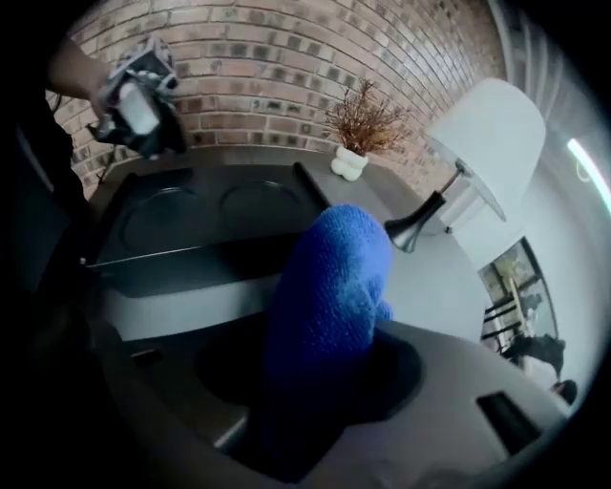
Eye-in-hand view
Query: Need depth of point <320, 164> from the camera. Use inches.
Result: 17 in
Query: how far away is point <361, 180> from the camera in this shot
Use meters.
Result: 0.44 m
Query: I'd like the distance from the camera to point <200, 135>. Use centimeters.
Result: 37 cm
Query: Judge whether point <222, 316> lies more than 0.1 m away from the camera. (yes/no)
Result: Yes
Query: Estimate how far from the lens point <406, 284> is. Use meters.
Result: 0.23 m
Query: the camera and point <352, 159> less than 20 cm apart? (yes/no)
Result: No
